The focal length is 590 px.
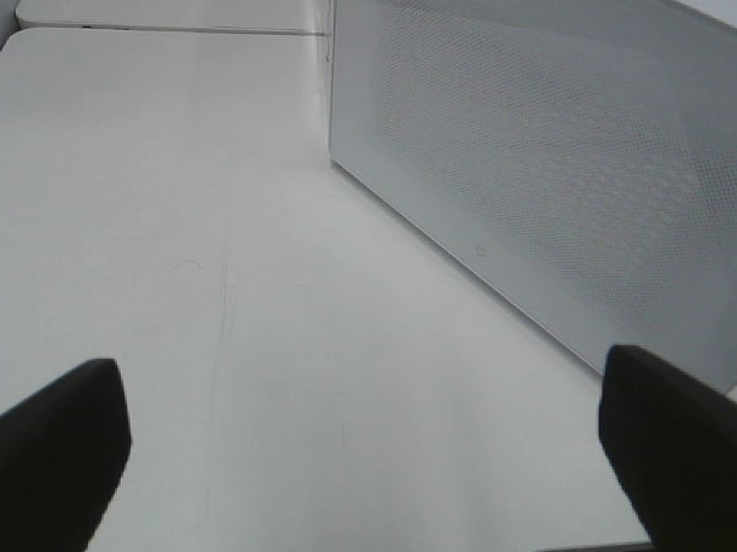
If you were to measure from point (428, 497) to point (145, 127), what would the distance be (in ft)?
1.401

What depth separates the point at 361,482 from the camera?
0.369 metres

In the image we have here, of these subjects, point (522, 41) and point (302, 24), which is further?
point (302, 24)

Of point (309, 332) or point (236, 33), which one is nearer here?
point (309, 332)

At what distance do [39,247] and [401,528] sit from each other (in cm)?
34.6

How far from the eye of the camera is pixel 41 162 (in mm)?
534

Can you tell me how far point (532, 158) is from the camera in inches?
13.96

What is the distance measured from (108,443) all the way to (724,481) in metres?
0.103

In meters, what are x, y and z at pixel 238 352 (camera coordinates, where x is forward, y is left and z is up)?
(0.422, 0.091, -0.053)

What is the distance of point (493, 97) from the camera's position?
0.354 m

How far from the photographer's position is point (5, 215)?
1.614ft

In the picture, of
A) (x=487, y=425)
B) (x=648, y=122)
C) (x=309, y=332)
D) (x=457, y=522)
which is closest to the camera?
(x=648, y=122)

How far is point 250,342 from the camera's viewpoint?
427 millimetres

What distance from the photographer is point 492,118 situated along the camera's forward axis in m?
0.363

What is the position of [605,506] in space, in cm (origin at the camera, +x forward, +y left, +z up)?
(36.9, -14.3, -13.9)

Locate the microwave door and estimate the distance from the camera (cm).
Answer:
(555, 167), 34.5 cm

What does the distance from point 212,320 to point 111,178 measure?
0.186 metres

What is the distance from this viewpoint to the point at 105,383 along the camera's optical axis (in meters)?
0.113
